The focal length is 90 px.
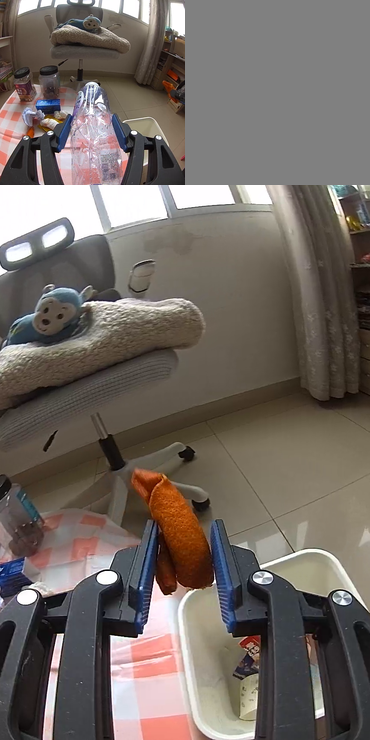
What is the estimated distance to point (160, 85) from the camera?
124.5cm

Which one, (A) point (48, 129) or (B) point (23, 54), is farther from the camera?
(B) point (23, 54)

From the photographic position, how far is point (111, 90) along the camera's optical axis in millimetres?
1065

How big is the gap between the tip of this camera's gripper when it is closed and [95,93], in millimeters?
37

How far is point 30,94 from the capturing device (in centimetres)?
37.1

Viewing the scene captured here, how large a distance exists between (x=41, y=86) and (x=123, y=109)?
0.728 meters

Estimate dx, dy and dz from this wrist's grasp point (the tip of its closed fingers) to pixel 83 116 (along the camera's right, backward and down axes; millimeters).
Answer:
(-10, 23, -7)

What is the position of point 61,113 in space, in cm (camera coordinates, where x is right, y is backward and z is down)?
(-11.9, -31.8, 8.0)

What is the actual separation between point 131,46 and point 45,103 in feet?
4.660

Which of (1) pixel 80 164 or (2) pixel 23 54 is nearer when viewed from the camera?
(1) pixel 80 164

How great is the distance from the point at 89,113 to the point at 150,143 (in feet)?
0.266

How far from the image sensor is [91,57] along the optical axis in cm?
47.7

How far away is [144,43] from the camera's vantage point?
1.156m

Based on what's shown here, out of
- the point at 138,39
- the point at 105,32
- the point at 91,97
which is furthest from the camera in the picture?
the point at 138,39

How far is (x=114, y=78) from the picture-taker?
1.390 metres

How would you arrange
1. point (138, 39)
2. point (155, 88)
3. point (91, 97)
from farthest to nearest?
point (155, 88) → point (138, 39) → point (91, 97)

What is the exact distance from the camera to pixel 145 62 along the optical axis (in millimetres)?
1088

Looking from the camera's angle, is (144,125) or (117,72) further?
(117,72)

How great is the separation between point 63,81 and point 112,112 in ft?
2.476

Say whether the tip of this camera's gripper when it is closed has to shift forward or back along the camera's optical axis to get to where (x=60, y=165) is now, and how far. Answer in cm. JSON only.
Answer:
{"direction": "forward", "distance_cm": 5.3}

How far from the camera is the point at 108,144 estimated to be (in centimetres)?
8.7

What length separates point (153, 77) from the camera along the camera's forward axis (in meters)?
1.257

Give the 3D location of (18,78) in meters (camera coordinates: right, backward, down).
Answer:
(-0.345, -0.298, -0.068)

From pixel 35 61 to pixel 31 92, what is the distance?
0.946 metres

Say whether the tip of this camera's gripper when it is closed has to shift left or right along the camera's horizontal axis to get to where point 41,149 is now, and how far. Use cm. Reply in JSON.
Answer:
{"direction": "left", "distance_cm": 4.1}

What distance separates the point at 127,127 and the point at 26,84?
0.439 metres

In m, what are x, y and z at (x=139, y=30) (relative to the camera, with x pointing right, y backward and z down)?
(0.764, -1.015, -1.022)
